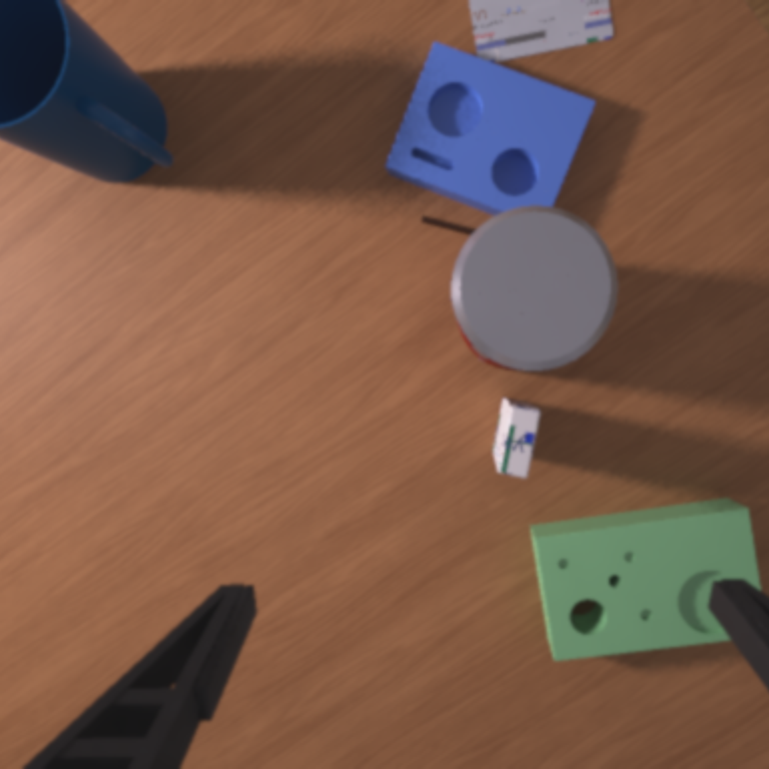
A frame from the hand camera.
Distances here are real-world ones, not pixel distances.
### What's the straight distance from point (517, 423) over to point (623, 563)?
approx. 12cm

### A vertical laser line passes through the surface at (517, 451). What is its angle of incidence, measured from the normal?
approx. 0°

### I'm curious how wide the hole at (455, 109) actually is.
approx. 3cm

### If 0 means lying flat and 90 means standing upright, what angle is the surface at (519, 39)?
approx. 0°

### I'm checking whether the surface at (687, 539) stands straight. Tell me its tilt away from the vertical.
approx. 90°

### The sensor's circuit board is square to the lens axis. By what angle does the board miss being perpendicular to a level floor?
approx. 80°

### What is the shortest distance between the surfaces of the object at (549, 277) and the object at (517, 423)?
approx. 2cm

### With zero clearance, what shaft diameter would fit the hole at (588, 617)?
approx. 2cm

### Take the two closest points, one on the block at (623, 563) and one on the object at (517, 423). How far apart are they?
approx. 5cm

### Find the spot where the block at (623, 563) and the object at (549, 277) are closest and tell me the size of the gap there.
approx. 10cm

